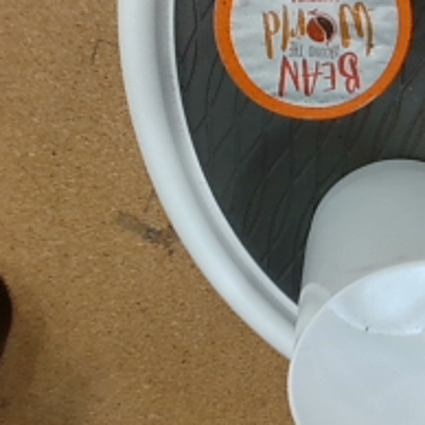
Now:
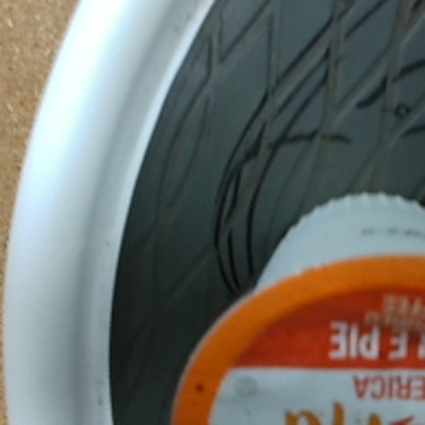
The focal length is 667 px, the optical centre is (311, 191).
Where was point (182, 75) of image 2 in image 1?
out of view
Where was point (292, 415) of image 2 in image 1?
[265, 13]
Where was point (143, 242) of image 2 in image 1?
out of view
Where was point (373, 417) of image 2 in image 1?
[300, 10]
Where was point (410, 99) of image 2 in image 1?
out of view
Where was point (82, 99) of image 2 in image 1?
out of view
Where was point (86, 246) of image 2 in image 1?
out of view
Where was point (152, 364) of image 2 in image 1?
[199, 62]
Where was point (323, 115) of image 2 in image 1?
out of view
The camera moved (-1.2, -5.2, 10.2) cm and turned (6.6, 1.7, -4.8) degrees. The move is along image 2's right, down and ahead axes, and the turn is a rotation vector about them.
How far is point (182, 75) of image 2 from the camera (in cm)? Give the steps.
In image 1: out of view, so can't triangulate
Depth by eye ~ 10.7 cm
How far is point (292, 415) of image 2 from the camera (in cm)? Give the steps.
In image 1: (265, 13)
Lens distortion: small
With the camera's turn undone = (265, 13) rotated by (-6.6, -1.7, 4.8) degrees = (258, 89)
Parallax in y = 89 - 415 = -326 px
Pixels from centre = 89 - 191 = -102 px
Depth = (focal length * move down - pixels from centre * move ahead) / parallax = (667 * (-5.2) - (-102) * 10.2) / (-326) = (-3468.4 - (-1040.4)) / (-326) = -2428 / (-326) = 7.4 cm
